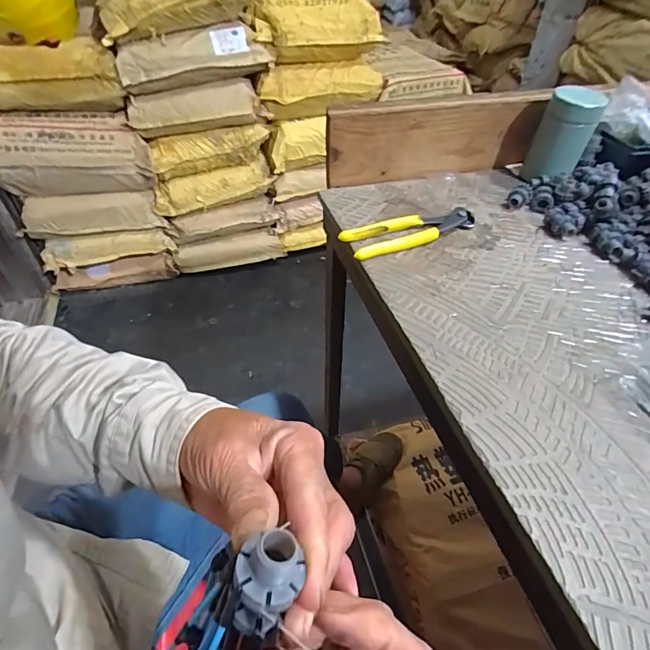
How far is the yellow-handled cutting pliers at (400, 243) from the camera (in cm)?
46.8
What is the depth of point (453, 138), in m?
0.54
